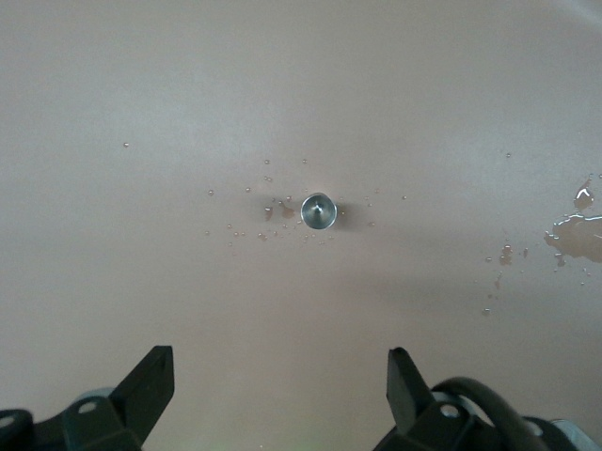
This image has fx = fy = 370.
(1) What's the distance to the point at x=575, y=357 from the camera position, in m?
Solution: Close to 0.638m.
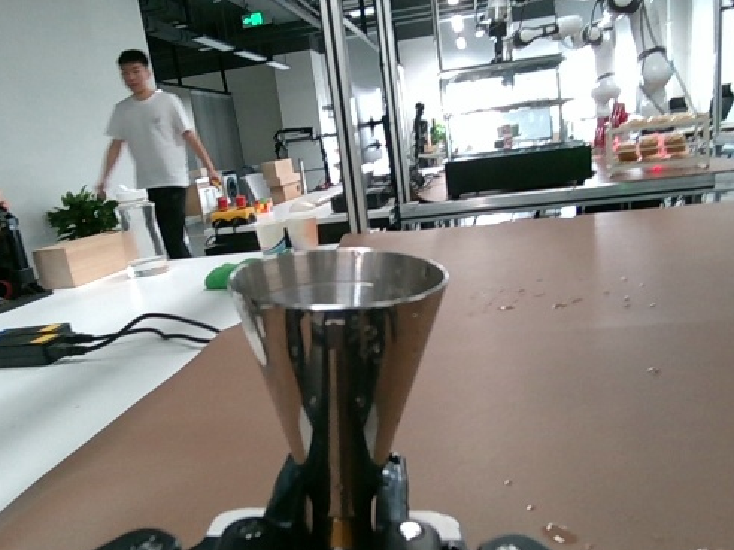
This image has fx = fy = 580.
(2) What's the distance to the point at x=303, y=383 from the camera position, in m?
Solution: Close to 0.113m.
